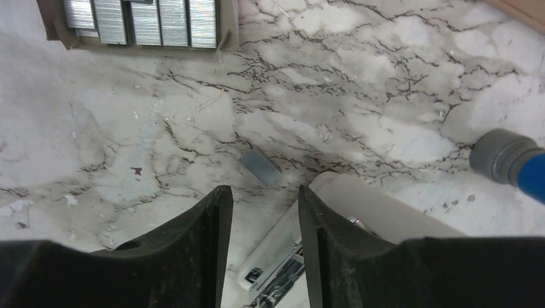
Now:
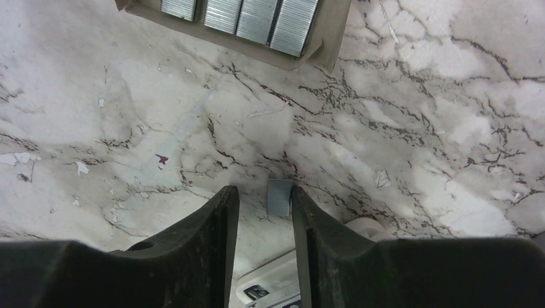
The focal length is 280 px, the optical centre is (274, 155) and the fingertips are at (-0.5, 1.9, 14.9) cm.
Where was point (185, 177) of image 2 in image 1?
[161, 181]
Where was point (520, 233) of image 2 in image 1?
[460, 147]
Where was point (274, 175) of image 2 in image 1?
[235, 156]
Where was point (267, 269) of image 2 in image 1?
[259, 250]
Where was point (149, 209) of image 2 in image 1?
[138, 222]
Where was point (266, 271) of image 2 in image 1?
[258, 252]
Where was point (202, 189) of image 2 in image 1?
[178, 188]
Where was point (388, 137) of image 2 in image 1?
[314, 94]
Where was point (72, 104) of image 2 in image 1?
[50, 143]
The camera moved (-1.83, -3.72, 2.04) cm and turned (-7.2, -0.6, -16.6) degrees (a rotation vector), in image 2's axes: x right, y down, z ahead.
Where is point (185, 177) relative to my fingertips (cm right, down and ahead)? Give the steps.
Match in image 1: (161, 181)
Lens distortion: small
Corrected for the turn = (161, 181) rotated by (7.2, 0.6, 16.6) degrees = (166, 113)
Disparity in y = 113 − 177 = -64 px
Pixels from centre = 113 − 155 = -42 px
Depth = (focal length × move down − pixels from centre × move ahead) ÷ disparity = (280 × (-3.72) − (-42) × 2.04) ÷ (-64) = (-1041.6 − (-85.68)) ÷ (-64) = -955.92 ÷ (-64) = 14.9 cm
Right of the camera = (x − centre x) × depth ÷ focal length = (185 − 274) × 14.9 ÷ 280 = -4.7 cm
Down from the camera = (y − centre y) × depth ÷ focal length = (177 − 155) × 14.9 ÷ 280 = 1.2 cm
From the fingertips = (right, down, depth) − fingertips = (-4.7, 1.2, 14.9) − (-0.5, 1.9, 14.9) = (-4.2, -0.7, 0.0) cm
Would the fingertips close on that exact spot? maybe
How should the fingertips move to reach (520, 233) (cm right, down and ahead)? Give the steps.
Match in image 1: (460, 147)
Lens distortion: small
Corrected for the turn = (460, 147) rotated by (7.2, 0.6, 16.6) degrees = (464, 166)
Disparity in y = 166 − 233 = -67 px
Pixels from centre = 166 − 155 = 11 px
Depth = (focal length × move down − pixels from centre × move ahead) ÷ disparity = (280 × (-3.72) − 11 × 2.04) ÷ (-67) = (-1041.6 − 22.44) ÷ (-67) = -1064.04 ÷ (-67) = 15.9 cm
Right of the camera ≈ 14.2 cm
Down from the camera ≈ 4.5 cm
From the fingertips = (right, down, depth) − fingertips = (14.2, 4.5, 15.9) − (-0.5, 1.9, 14.9) = (14.7, 2.6, 1.0) cm
Would the fingertips close on that exact spot? no
